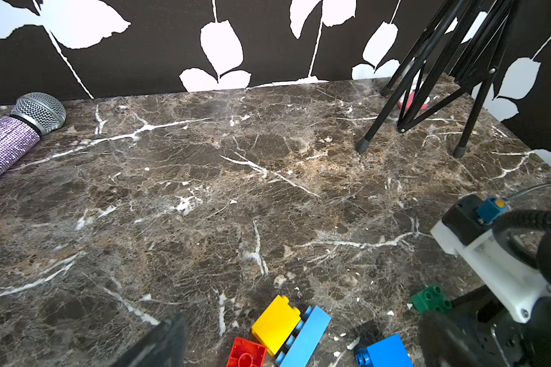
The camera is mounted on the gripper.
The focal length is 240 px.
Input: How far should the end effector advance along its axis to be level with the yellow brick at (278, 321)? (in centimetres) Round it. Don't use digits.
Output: nine centimetres
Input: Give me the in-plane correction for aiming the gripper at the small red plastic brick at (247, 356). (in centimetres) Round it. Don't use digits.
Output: left five centimetres and down fifteen centimetres
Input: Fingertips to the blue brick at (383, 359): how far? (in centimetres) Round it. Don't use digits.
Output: nineteen centimetres
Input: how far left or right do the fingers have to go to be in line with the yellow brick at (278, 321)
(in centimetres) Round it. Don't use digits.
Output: left two centimetres
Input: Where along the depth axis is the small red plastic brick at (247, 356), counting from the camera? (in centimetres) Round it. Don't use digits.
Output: twenty-three centimetres
